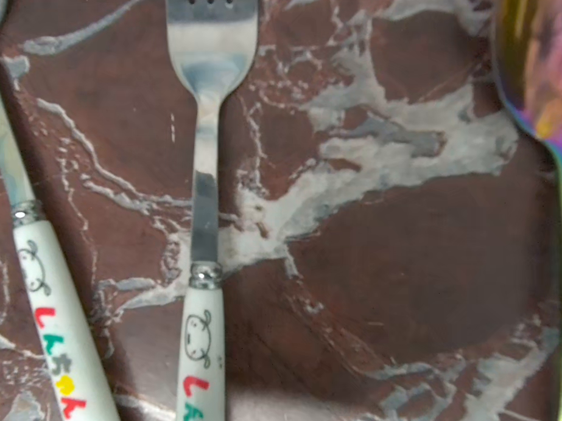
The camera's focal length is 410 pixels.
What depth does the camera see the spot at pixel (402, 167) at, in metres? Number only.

0.111

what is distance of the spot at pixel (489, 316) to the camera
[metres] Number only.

0.112

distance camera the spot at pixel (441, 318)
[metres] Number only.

0.112

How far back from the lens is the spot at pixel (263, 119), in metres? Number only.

0.111

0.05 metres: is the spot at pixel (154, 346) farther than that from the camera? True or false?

true

